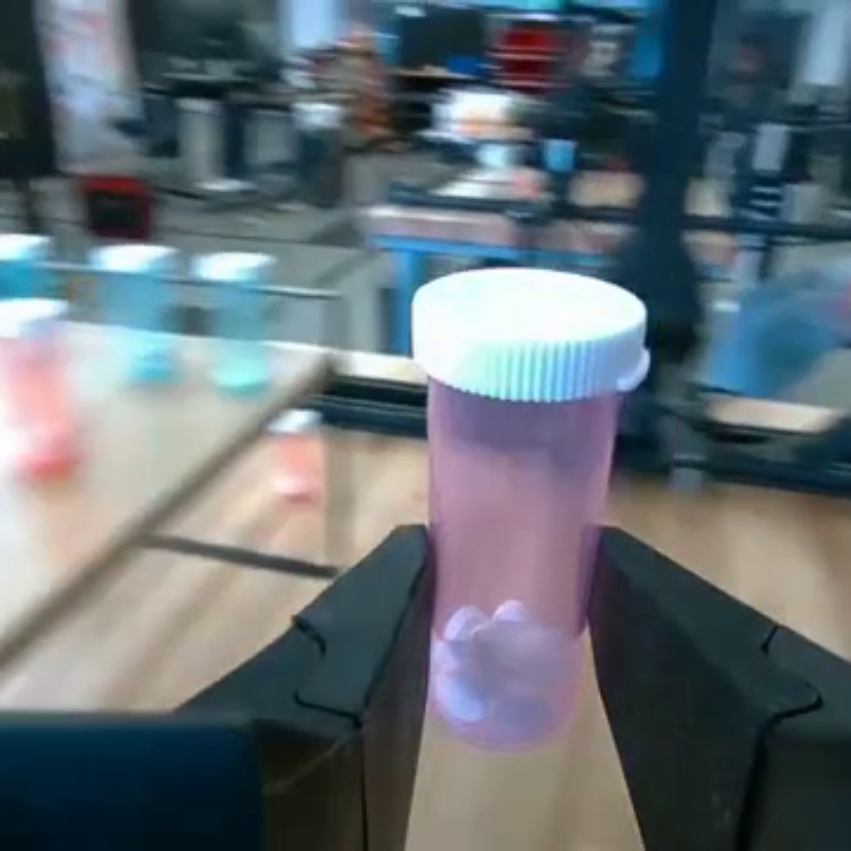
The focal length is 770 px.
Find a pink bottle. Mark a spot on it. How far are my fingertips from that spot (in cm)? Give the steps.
Where the fingertips would meet: at (522, 565), depth ≈ 11.0 cm
Pink bottle: at (528, 332), depth ≈ 8.2 cm
Forward = object depth - fingertip depth = 8.2 - 11.0 = -2.8 cm
Right of the fingertips ≈ -0.2 cm
Down from the fingertips ≈ -3.0 cm
Total distance = √(forward² + right² + down²) = √((-2.8)² + (-0.2)² + (-3.0)²) = 4.1 cm
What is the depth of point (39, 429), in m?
0.288
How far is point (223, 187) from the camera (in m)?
5.474
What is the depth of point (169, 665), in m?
0.405
